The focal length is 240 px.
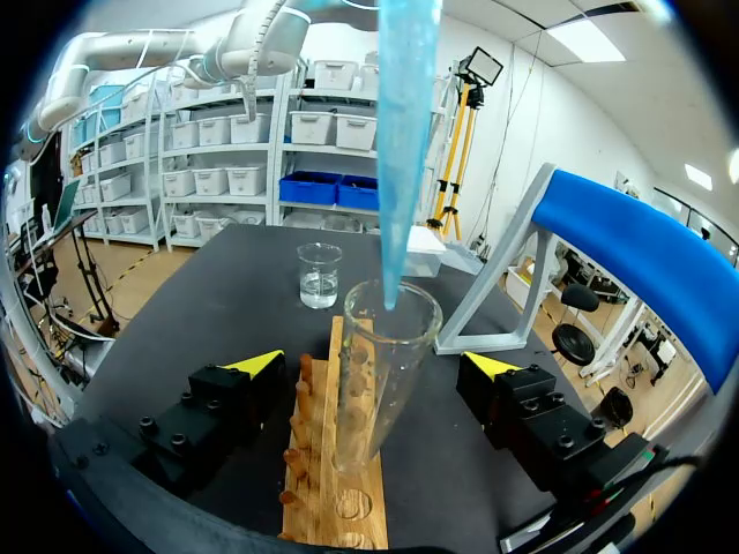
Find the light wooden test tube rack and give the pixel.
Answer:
(330, 509)

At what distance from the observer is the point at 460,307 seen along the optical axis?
29.2 centimetres

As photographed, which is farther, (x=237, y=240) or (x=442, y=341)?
(x=237, y=240)

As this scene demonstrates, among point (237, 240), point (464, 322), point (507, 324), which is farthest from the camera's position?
point (237, 240)

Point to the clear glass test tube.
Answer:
(375, 404)

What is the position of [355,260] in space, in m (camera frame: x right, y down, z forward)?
(-0.042, -0.021, 0.518)

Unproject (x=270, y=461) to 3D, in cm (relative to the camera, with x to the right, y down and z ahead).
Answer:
(-9.3, 17.2, 15.4)

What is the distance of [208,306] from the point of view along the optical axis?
31.1cm

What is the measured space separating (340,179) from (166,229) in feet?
5.754

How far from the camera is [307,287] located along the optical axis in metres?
0.344

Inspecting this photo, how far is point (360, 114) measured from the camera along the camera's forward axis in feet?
5.735

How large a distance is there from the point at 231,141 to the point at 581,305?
8.596 ft

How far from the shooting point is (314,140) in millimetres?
1453

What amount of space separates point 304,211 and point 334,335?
194.2 centimetres

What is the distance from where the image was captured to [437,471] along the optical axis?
0.165 m

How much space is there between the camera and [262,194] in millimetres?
1711

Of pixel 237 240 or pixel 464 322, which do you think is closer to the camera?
pixel 464 322

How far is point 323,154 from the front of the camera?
200.7 cm

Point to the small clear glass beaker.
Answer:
[320,275]

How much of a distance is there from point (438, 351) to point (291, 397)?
0.637ft
